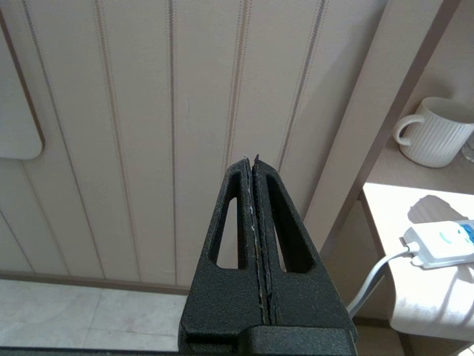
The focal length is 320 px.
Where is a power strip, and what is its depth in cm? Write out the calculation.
Location: (461, 241)
Opposite edges: (467, 220), (471, 261)
Apparent size = √((471 − 467)² + (261 − 220)²) = 41 px
True size ≈ 5.7 cm
Depth = focal length × true size / apparent size = 320 × 5.7 / 41 = 44.5 cm
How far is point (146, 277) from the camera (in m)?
1.133
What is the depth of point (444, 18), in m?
0.324
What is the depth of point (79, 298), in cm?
118.6
